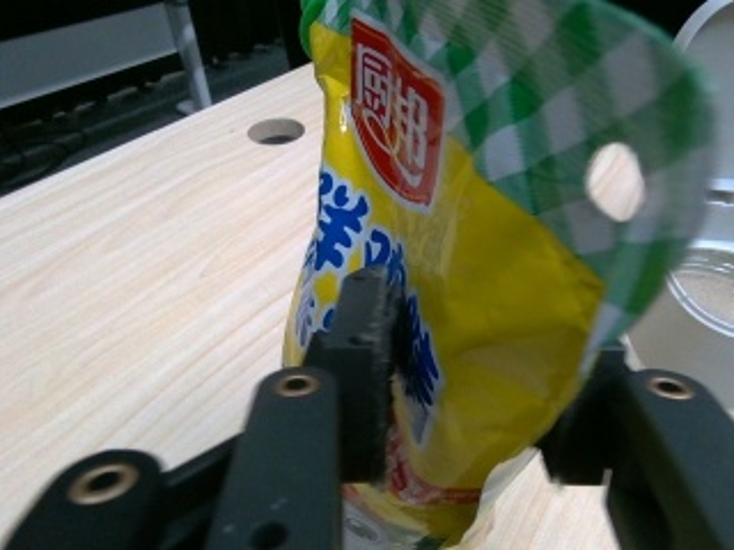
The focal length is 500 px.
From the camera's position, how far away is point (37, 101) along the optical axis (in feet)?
6.058

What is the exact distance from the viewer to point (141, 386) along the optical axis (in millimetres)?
260

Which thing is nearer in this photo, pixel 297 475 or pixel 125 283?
pixel 297 475

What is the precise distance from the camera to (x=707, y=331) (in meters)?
0.148

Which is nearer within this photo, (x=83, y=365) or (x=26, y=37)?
(x=83, y=365)

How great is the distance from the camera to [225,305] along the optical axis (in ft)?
0.980

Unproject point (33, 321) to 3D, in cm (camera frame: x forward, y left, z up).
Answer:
(29.4, 18.7, -2.7)

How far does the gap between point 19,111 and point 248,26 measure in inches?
39.72

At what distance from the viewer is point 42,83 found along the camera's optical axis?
1533 millimetres

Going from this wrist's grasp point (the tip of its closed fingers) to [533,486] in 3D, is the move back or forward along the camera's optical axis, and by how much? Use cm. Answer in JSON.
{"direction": "forward", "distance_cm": 10.3}

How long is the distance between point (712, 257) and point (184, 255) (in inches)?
11.63

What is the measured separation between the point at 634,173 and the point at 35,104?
208.2 centimetres

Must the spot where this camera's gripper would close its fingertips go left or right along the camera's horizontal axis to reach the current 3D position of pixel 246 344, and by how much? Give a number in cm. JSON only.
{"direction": "left", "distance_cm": 8.5}

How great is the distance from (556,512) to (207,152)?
1.211 feet

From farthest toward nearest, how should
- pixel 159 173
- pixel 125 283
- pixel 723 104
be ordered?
pixel 159 173, pixel 125 283, pixel 723 104

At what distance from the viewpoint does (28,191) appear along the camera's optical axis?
0.390 m

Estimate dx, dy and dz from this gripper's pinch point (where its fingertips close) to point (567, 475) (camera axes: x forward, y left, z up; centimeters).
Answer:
(-3.4, -1.2, -2.6)

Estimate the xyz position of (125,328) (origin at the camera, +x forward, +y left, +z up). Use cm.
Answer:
(28.8, 13.4, -3.0)

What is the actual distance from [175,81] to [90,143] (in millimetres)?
537

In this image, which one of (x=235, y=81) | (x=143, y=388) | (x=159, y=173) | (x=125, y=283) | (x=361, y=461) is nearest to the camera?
(x=361, y=461)

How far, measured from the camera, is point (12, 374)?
26.7 centimetres

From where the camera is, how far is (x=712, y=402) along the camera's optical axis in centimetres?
6.4

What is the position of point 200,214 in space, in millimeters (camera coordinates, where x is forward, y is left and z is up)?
(363, 117, 43)

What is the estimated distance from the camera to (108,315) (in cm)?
29.6

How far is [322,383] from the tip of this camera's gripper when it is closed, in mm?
49

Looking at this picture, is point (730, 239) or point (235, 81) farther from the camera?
point (235, 81)

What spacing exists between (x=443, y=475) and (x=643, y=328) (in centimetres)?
12.8
